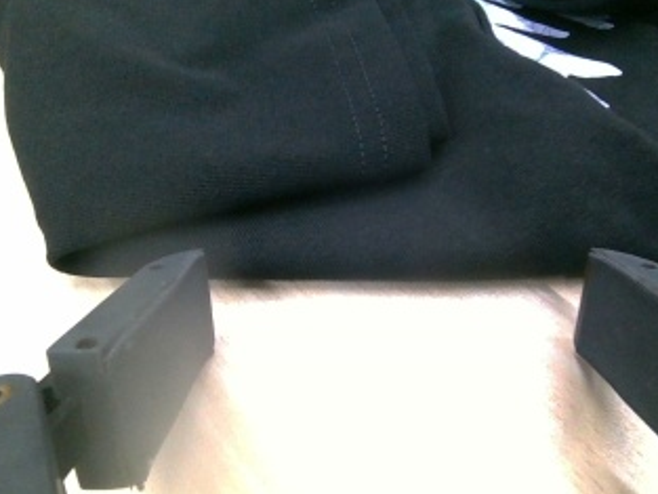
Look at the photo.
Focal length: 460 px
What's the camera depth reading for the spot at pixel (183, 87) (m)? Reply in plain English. Depth: 0.118 metres.
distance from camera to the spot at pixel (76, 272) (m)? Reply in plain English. That's 0.103 metres.
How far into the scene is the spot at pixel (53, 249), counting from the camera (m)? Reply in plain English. About 0.101 metres from the camera.
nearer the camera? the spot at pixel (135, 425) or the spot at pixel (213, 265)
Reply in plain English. Going with the spot at pixel (135, 425).
